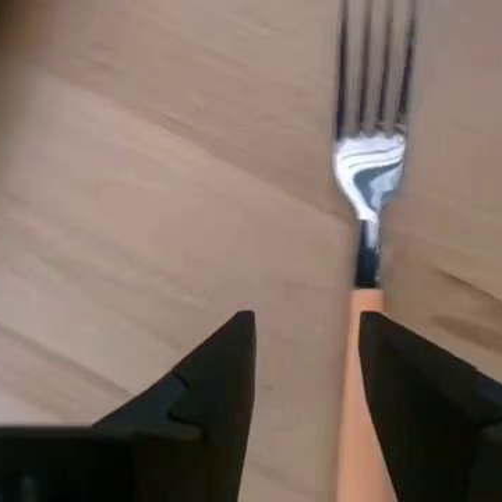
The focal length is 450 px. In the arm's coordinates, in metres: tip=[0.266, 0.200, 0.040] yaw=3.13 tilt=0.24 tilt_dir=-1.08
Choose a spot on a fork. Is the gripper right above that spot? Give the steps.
Fork: pixel (368, 155)
Spot straight below the gripper: (316, 286)
Error right in the picture ≈ 0.017 m
Error up in the picture ≈ 0.043 m
Picture right, in the arm's axes = (cos(yaw), sin(yaw)) = (cos(3.13), sin(3.13)) = (-1.000, 0.012)
Picture up, in the arm's axes = (-sin(yaw), cos(yaw)) = (-0.012, -1.000)
Move = error right × picture right + error up × picture up = 0.017 × (-1.000, 0.012) + 0.043 × (-0.012, -1.000) = (-0.018, -0.043) m
Target = tip + move = (0.266, 0.200) + (-0.018, -0.043) = (0.248, 0.157) m
Length of the move = √((-0.018)² + (-0.043)²) = 0.047 m
Lined up (within 0.02 m)? 0.047 ≥ 0.02, so no
